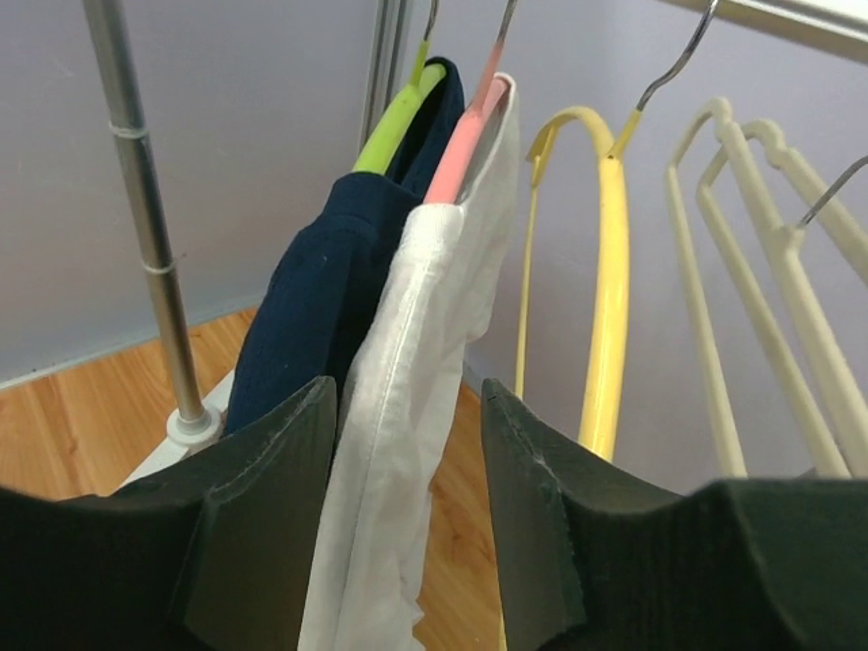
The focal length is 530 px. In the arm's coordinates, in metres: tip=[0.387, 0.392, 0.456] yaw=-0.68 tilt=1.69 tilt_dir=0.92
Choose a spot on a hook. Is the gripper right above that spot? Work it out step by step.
Hook: pixel (860, 163)
Where the gripper would land: (395, 431)
Offset right in the image ~ 0.307 m
Offset up in the image ~ 0.245 m
Image right, in the arm's axes = (cos(yaw), sin(yaw)) = (cos(-0.68), sin(-0.68)) = (0.778, -0.629)
Image up, in the arm's axes = (-sin(yaw), cos(yaw)) = (0.629, 0.778)
Move = offset right * image right + offset up * image up = 0.307 * (0.778, -0.629) + 0.245 * (0.629, 0.778) = (0.393, -0.002) m
Target = tip + move = (0.387, 0.392) + (0.393, -0.002) = (0.780, 0.390) m
Length of the move = sqrt(0.393**2 + (-0.002)**2) = 0.393 m
Lined up (within 0.02 m)? 0.393 >= 0.02, so no
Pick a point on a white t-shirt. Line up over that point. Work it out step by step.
White t-shirt: pixel (438, 294)
Where the gripper would land: (395, 431)
Offset right in the image ~ 0.010 m
Offset up in the image ~ 0.047 m
Image right, in the arm's axes = (cos(yaw), sin(yaw)) = (cos(-0.68), sin(-0.68)) = (0.778, -0.629)
Image up, in the arm's axes = (-sin(yaw), cos(yaw)) = (0.629, 0.778)
Move = offset right * image right + offset up * image up = 0.010 * (0.778, -0.629) + 0.047 * (0.629, 0.778) = (0.037, 0.030) m
Target = tip + move = (0.387, 0.392) + (0.037, 0.030) = (0.424, 0.422) m
Length of the move = sqrt(0.037**2 + 0.030**2) = 0.048 m
Already lined up (within 0.02 m)? 0.048 >= 0.02, so no
